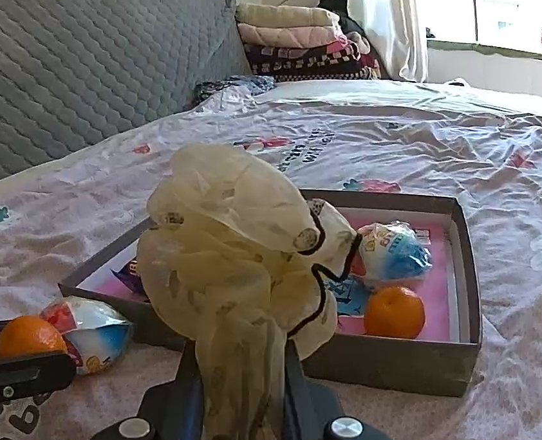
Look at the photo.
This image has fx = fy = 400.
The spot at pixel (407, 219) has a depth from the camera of 0.39 meters.
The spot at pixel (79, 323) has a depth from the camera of 0.21 meters.
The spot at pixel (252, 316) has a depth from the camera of 0.10 meters.
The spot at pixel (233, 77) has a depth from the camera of 1.64 meters.
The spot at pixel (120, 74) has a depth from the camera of 1.08 meters.
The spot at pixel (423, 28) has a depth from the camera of 2.31 meters.
